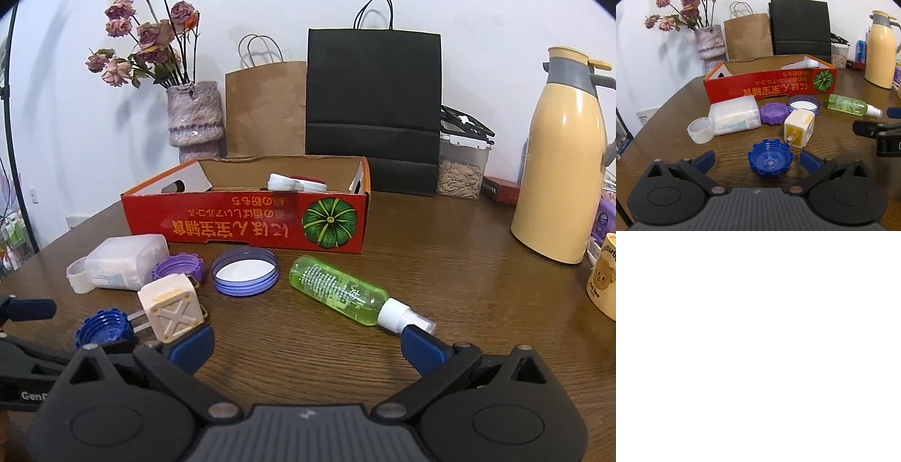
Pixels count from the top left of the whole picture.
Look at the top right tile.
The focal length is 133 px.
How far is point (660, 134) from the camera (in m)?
0.247
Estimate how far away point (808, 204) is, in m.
0.048
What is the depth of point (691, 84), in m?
0.528
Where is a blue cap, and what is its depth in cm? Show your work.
Location: (770, 158)
Edge pixels: (748, 158), (793, 158)
Apparent size = 793 - 748 = 45 px
Actual size ~ 4.8 cm
Distance = focal length * actual size / apparent size = 133 * 4.8 / 45 = 14.2 cm
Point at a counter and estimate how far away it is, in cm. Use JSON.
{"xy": [669, 128], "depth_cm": 26.4}
